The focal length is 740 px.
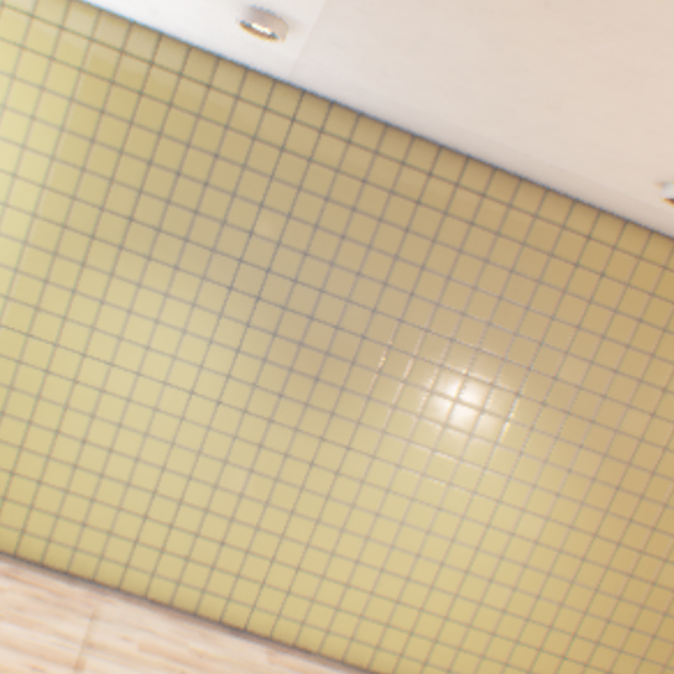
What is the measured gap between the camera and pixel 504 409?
640 centimetres

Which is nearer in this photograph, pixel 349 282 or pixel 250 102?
pixel 250 102

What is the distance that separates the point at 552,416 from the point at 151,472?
3411 mm

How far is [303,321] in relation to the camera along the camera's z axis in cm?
601

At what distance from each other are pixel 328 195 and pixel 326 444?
205 centimetres

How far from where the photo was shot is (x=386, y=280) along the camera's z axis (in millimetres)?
6053

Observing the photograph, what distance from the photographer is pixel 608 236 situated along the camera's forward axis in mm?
6261

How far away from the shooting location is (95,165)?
5542mm

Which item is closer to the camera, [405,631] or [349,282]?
[349,282]

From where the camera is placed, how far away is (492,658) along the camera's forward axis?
6816 millimetres

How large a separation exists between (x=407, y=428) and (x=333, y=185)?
210 centimetres

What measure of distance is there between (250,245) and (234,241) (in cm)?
13

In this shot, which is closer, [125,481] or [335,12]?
[335,12]

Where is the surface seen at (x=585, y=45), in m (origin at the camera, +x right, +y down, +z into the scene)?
(0.90, -1.08, 2.86)

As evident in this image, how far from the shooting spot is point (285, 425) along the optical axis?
614 centimetres

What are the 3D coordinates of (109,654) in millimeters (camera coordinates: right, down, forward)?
(-1699, 2355, 5314)

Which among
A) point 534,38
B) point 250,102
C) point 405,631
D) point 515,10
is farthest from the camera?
point 405,631

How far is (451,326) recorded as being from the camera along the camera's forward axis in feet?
20.3

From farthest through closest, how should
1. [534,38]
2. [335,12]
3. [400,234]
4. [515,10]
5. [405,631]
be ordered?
[405,631] > [400,234] > [335,12] > [534,38] > [515,10]

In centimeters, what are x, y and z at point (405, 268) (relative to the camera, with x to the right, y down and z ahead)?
(52, -55, 606)

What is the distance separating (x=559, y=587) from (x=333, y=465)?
7.66 feet

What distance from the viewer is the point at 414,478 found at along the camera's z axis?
21.0ft

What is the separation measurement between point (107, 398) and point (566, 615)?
176 inches
